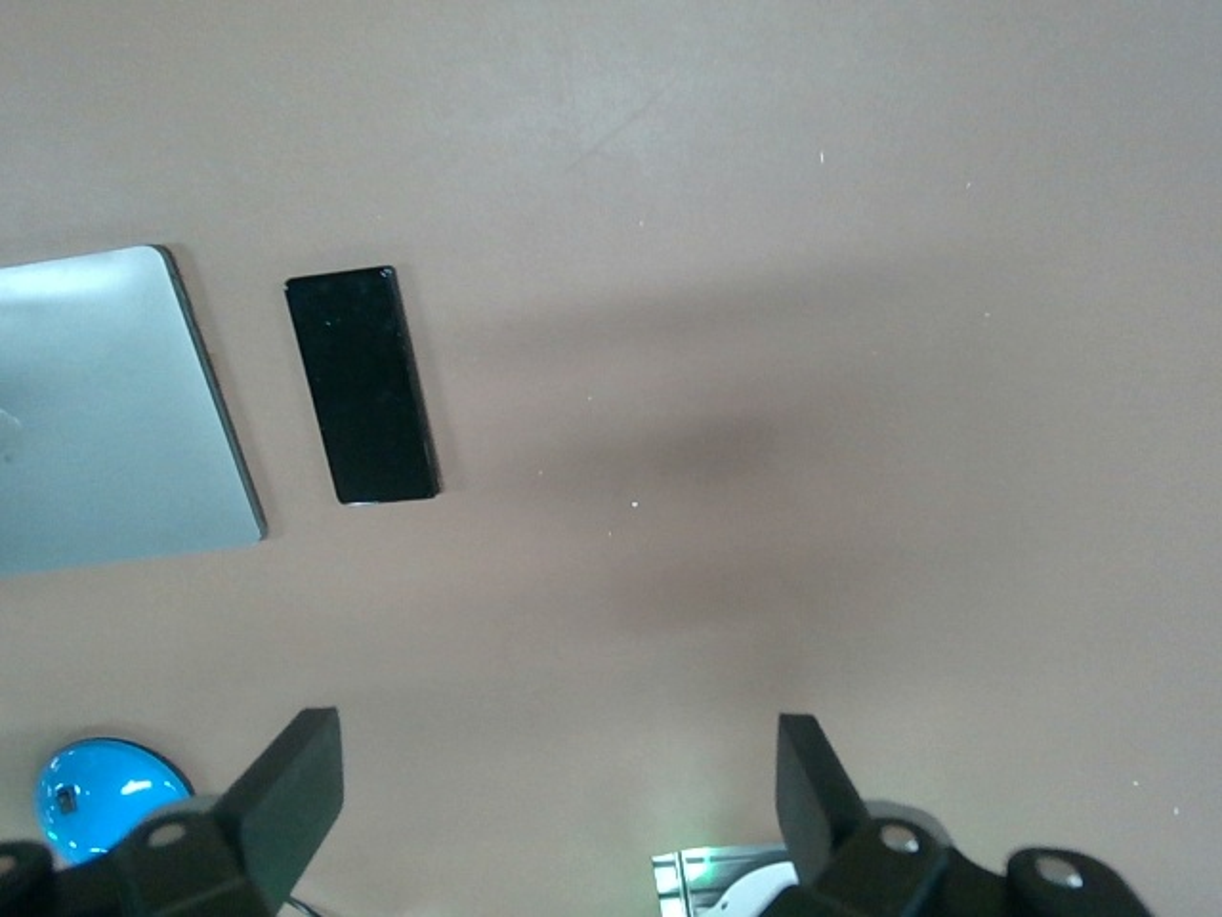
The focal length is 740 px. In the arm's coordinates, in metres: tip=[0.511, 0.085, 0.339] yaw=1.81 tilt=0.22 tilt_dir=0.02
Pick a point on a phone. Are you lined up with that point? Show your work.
Phone: pixel (350, 323)
Where the gripper would land: (619, 381)
Gap right in the picture ≈ -0.174 m
Gap up in the picture ≈ 0.039 m
Picture right, in the arm's axes = (cos(yaw), sin(yaw)) = (cos(1.81), sin(1.81)) = (-0.237, 0.972)
Picture up, in the arm's axes = (-sin(yaw), cos(yaw)) = (-0.972, -0.237)
Move = gap right * picture right + gap up * picture up = -0.174 * (-0.237, 0.972) + 0.039 * (-0.972, -0.237) = (0.003, -0.178) m
Goal = tip + move = (0.511, 0.085) + (0.003, -0.178) = (0.514, -0.093) m
Distance to move = sqrt(0.003^2 + (-0.178)^2) = 0.178 m
Lined up (within 0.02 m)? 0.178 >= 0.02, so no
